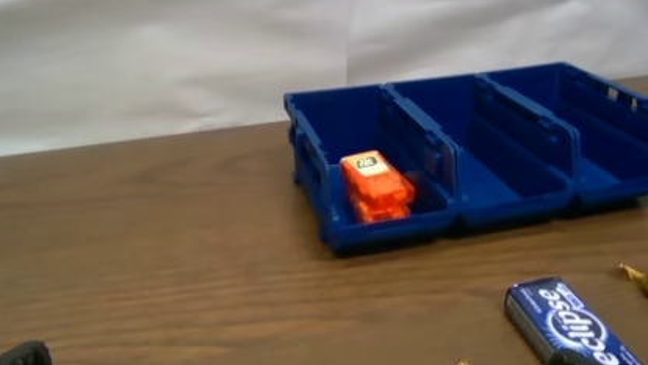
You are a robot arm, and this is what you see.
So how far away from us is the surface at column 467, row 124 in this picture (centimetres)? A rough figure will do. I'd say 53 centimetres.
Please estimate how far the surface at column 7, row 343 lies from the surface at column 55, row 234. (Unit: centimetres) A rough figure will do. It comes to 13 centimetres.
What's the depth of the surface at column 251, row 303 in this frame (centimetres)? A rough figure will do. It's about 35 centimetres away.
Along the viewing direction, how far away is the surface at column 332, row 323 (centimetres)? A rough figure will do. Estimated at 34 centimetres.
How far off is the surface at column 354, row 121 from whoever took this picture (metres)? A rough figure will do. About 0.50 metres from the camera.
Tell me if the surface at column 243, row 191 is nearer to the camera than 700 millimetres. Yes.
